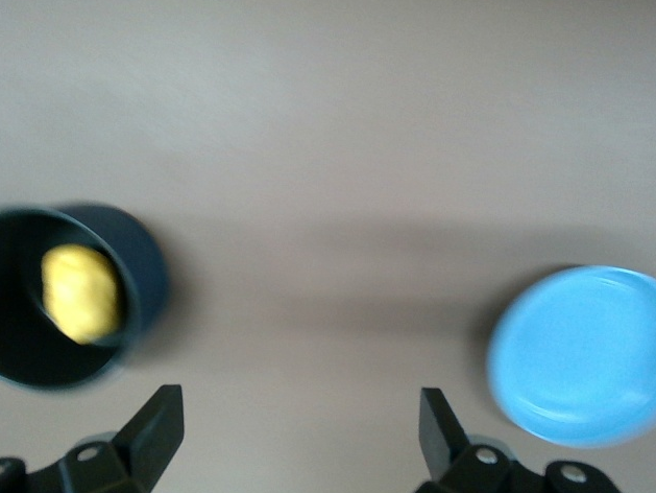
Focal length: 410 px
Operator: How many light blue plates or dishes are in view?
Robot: There is one light blue dish.
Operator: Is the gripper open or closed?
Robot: It is open.
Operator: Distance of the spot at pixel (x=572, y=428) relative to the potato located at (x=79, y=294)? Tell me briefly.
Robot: 0.523 metres
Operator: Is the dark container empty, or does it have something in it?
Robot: It has something in it.
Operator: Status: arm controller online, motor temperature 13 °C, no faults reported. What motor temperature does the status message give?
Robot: 13 °C
